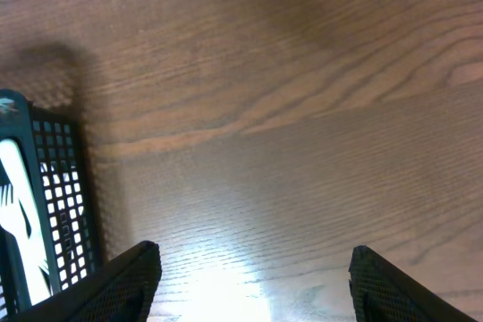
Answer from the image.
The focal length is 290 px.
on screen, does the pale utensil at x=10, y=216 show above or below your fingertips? above
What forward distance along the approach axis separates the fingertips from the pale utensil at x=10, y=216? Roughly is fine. 185 mm
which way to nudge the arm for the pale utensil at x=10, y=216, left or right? left
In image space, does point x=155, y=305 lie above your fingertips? no
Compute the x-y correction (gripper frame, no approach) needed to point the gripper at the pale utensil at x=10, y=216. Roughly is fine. 266 mm left / 115 mm down
